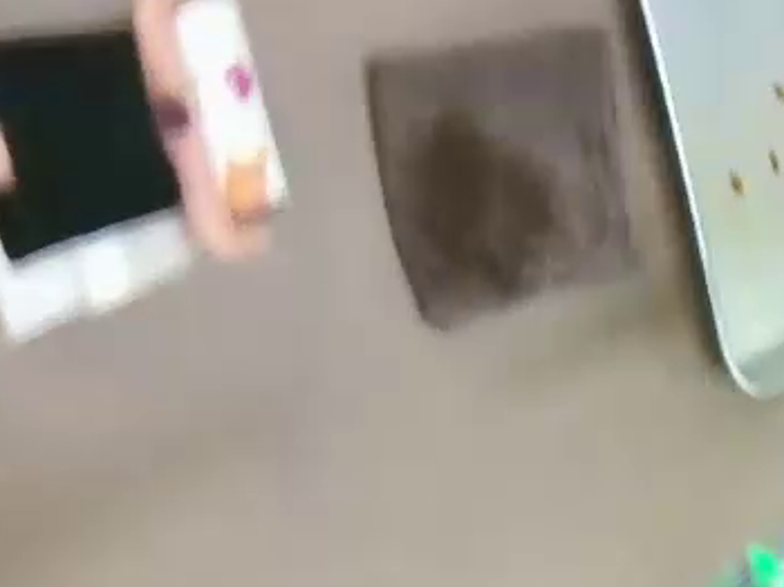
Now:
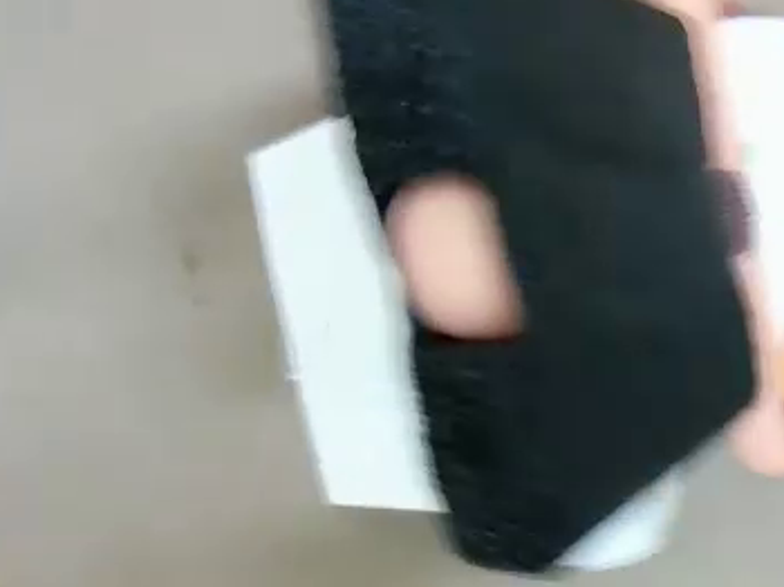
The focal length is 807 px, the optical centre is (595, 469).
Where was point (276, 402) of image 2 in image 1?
out of view
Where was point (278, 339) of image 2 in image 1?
out of view
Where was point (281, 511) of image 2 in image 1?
out of view
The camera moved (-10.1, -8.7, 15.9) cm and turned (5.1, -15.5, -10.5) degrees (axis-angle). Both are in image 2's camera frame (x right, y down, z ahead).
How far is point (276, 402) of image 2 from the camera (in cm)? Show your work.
In image 1: out of view, so can't triangulate
Estimated depth: about 21.9 cm
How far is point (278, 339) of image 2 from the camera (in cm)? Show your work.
In image 1: out of view, so can't triangulate
Estimated depth: about 21.6 cm
